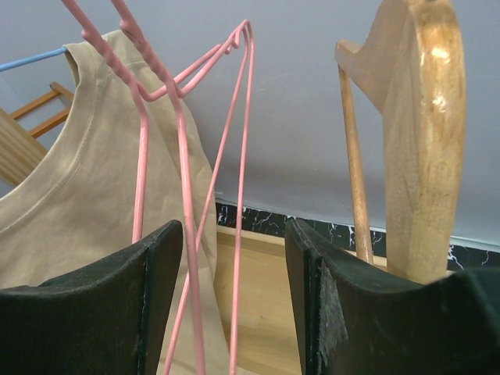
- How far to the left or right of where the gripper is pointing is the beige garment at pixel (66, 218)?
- Left 167mm.
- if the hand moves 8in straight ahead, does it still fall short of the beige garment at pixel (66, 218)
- Nope.
